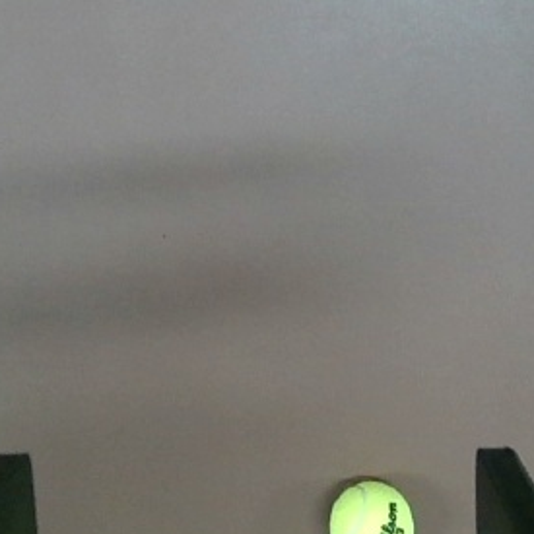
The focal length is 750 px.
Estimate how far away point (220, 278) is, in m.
0.61
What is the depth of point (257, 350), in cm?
62.0
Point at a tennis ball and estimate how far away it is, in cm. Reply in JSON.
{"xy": [373, 523], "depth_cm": 58.4}
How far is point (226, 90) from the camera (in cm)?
58.3
